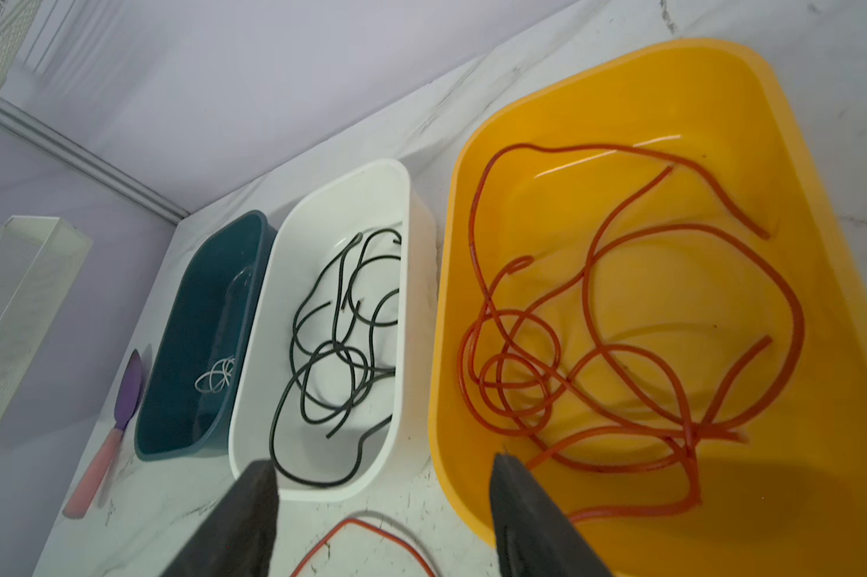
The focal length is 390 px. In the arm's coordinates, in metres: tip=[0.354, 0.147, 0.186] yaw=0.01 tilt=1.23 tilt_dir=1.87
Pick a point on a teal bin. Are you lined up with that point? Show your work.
Teal bin: at (185, 418)
Where the gripper would land if it went straight down: (581, 526)
Error right in the picture ≈ -0.382 m
Error up in the picture ≈ 0.117 m
Picture right, in the arm's axes = (cos(yaw), sin(yaw)) = (cos(0.01), sin(0.01)) = (1.000, 0.010)
Picture up, in the arm's axes = (-sin(yaw), cos(yaw)) = (-0.010, 1.000)
Move = error right * picture right + error up * picture up = -0.382 * (1.000, 0.010) + 0.117 * (-0.010, 1.000) = (-0.383, 0.113) m
Target = tip + move = (0.354, 0.147) + (-0.383, 0.113) = (-0.029, 0.260) m
Length of the move = sqrt((-0.383)^2 + 0.113^2) = 0.399 m
Lined up (within 0.02 m)? 0.399 >= 0.02, so no
